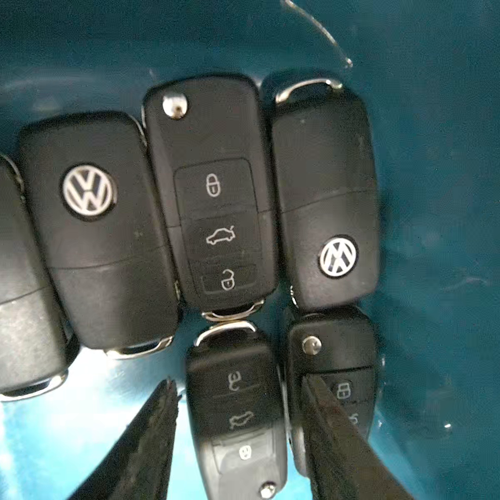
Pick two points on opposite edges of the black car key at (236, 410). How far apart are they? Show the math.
True size ~ 3.1 cm
Opposite edges: (190, 417), (282, 405)
Apparent size = sqrt((282 - 190)**2 + (417 - 405)**2) = 93 px
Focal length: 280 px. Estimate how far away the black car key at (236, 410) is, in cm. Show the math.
Depth = focal length * true size / apparent size = 280 * 3.1 / 93 = 9.3 cm
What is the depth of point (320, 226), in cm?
8.4
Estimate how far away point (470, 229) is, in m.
0.070
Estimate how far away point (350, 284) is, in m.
0.090
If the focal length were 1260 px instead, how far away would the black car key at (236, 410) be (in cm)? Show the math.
Depth = focal length * true size / apparent size = 1260 * 3.1 / 93 = 42.0 cm
